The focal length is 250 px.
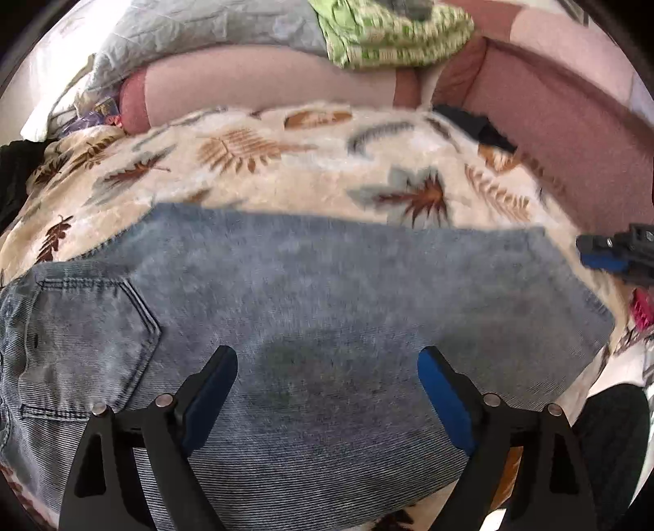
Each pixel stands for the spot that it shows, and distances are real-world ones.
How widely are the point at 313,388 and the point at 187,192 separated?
0.229 meters

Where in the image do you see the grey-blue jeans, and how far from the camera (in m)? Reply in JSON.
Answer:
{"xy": [327, 294], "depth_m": 0.159}

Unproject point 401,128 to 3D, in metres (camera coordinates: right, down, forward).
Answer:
(0.142, -0.287, 0.394)

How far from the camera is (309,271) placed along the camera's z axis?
6.63 inches

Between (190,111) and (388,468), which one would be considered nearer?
(388,468)

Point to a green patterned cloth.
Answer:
(388,29)

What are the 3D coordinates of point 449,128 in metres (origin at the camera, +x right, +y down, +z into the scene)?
(0.295, -0.365, 0.467)

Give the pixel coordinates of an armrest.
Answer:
(563,122)

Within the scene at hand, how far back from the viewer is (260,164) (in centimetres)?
26.2

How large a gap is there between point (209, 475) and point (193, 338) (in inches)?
3.11

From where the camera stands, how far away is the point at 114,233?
182 mm

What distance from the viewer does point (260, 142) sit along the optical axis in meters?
0.299

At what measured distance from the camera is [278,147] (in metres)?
0.291

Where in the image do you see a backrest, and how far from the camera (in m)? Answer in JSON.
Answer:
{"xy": [254, 90], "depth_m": 0.426}

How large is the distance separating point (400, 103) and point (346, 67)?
0.667 ft

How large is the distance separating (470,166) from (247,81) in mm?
490

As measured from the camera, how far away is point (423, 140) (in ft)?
1.176

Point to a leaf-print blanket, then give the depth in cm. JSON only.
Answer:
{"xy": [285, 163], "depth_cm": 26.5}

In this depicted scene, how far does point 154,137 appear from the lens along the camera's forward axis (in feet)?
1.074

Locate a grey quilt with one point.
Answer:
[196, 32]

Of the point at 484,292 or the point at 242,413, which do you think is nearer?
the point at 242,413

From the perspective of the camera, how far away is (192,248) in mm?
163
